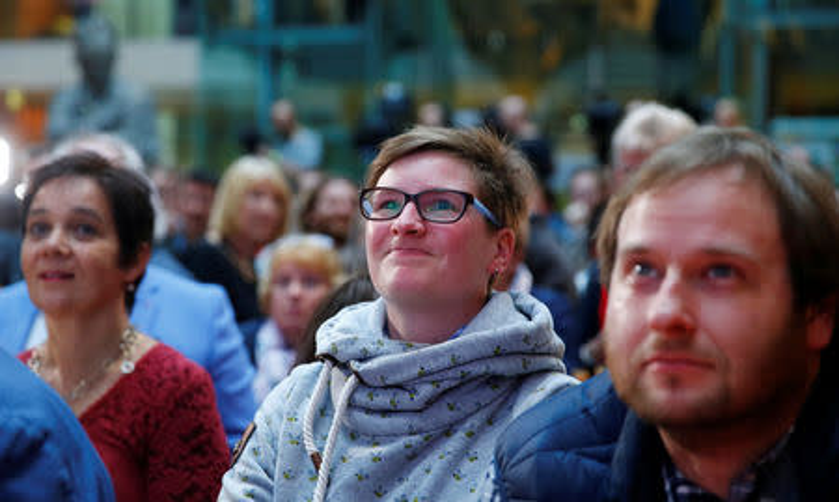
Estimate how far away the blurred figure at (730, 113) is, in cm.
758.0
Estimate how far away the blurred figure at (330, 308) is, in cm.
339.5
